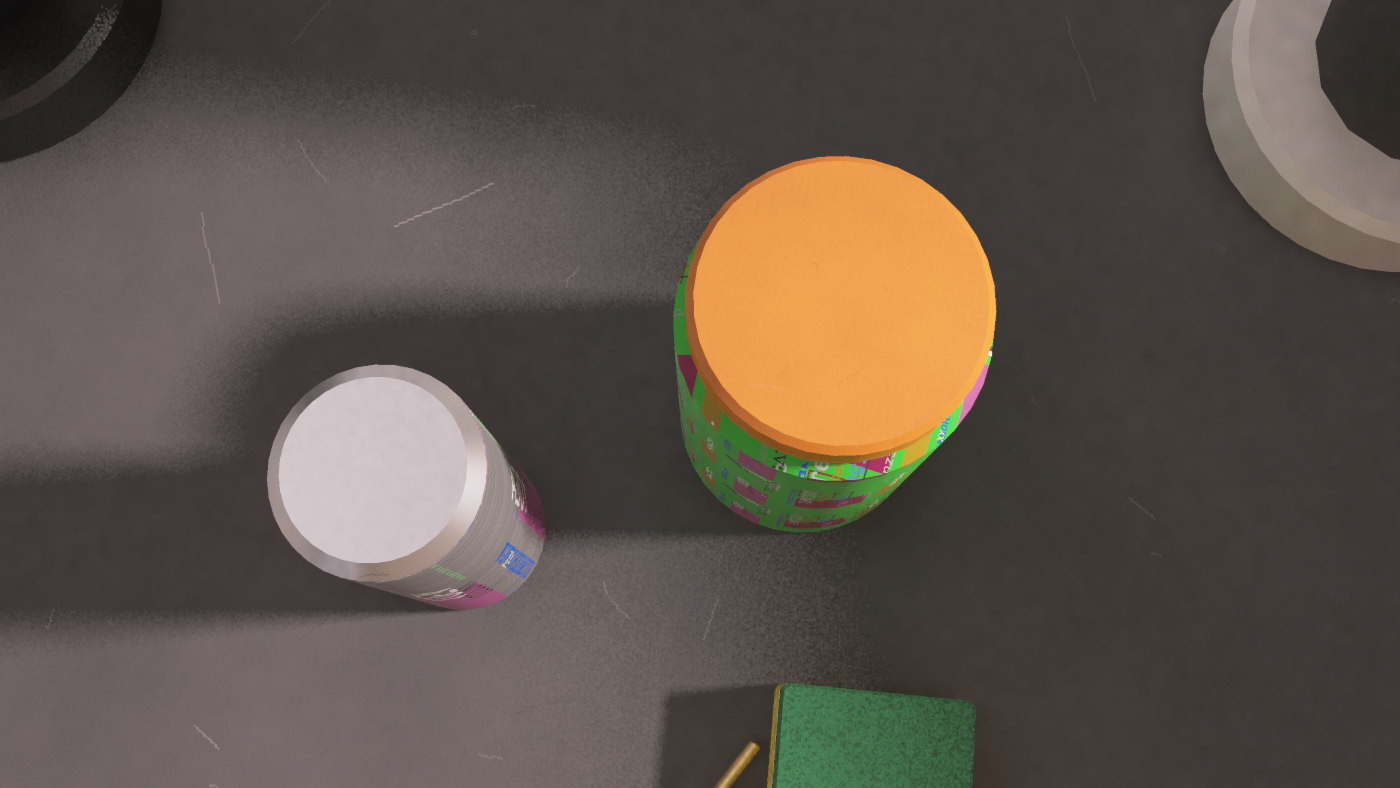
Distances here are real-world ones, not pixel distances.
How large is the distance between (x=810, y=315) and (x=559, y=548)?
6.54 inches

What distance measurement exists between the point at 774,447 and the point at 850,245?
2.04 inches

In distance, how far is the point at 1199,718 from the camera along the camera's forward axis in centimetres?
44.2

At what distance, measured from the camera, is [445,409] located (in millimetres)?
327

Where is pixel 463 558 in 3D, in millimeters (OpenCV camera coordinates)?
(-60, 41, 342)

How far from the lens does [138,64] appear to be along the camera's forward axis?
483 millimetres

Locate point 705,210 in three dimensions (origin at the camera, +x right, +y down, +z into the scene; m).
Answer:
(0.002, -0.065, 0.479)

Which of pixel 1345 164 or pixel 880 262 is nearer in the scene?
pixel 880 262

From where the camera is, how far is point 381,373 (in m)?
0.33

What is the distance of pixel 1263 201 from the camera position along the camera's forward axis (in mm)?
466

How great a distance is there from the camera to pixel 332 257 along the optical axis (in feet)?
1.56

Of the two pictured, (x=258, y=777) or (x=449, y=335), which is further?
(x=449, y=335)

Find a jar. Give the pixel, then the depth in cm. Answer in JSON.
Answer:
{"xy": [828, 339], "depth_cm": 32.1}

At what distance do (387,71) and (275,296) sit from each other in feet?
0.30

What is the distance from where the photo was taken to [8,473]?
0.46 meters

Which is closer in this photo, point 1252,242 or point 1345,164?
point 1345,164

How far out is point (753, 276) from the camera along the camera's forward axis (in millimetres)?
324

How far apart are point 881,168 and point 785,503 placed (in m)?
0.10
